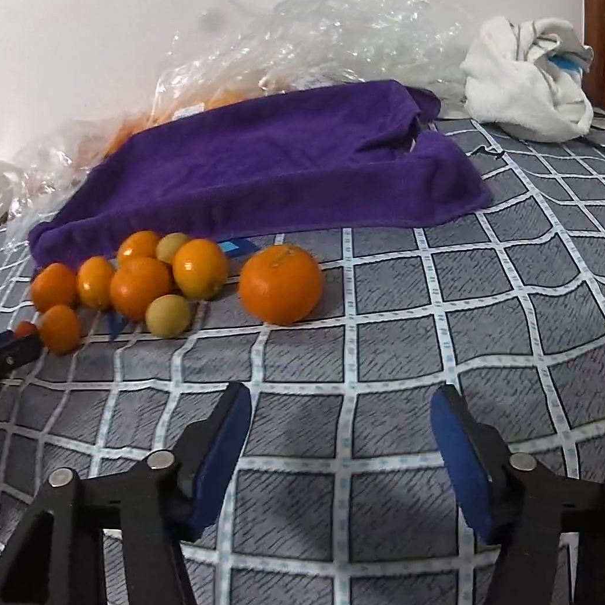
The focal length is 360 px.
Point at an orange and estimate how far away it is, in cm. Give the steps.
Location: (282, 281)
Opposite edges: (251, 313), (310, 254)
Size in pixels = sqrt((310 - 251)**2 + (313 - 254)**2) = 83 px
Physical size ~ 3.9 cm
Depth = focal length * physical size / size in pixels = 360 * 3.9 / 83 = 16.9 cm
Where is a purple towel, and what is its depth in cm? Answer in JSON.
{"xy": [344, 139], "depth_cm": 29.9}
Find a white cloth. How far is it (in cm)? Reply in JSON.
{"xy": [525, 71], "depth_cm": 23.6}
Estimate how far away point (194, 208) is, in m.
0.214
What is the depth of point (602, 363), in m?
0.120
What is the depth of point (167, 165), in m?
0.335
